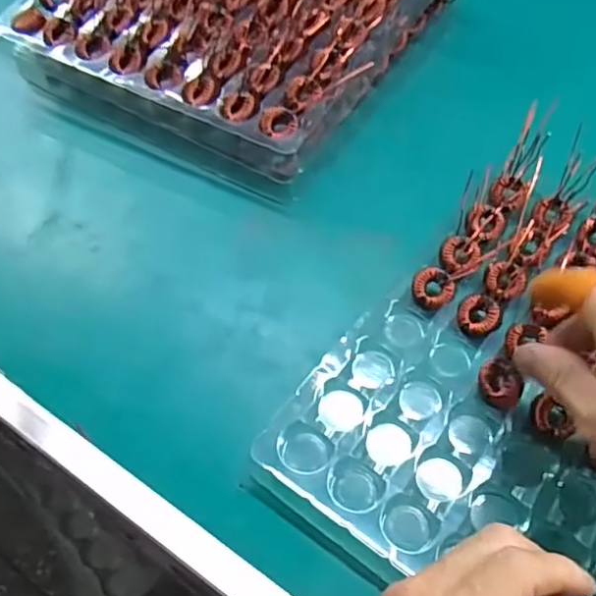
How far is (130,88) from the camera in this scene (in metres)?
0.471

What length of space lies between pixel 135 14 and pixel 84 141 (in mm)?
108

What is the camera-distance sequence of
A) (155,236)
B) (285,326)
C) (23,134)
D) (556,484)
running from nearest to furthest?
(556,484) → (285,326) → (155,236) → (23,134)

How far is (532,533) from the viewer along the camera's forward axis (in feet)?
0.967

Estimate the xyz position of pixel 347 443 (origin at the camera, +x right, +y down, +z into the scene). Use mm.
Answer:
(27, 80, 325)

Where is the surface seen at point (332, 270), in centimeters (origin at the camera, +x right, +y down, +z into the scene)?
(2.4, -1.8, 41.7)

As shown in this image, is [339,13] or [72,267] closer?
[72,267]

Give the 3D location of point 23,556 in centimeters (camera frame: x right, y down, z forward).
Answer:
(-44.7, 42.3, 98.1)

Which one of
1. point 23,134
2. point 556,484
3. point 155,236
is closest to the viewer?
point 556,484

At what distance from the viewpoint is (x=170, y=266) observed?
0.424 meters

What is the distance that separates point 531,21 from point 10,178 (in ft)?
1.587

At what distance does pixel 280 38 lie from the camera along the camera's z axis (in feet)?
1.546

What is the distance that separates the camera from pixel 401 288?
406 mm

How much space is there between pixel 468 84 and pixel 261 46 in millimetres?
189

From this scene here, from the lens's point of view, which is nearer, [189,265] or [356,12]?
[189,265]

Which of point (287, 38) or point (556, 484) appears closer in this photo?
point (556, 484)

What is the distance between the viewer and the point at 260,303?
15.78 inches

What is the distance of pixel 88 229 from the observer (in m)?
0.451

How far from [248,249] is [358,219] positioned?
0.271 ft

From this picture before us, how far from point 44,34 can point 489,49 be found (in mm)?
377

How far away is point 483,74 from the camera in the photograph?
54.7 centimetres

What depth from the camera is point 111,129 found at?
0.506 metres

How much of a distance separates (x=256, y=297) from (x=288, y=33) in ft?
0.688
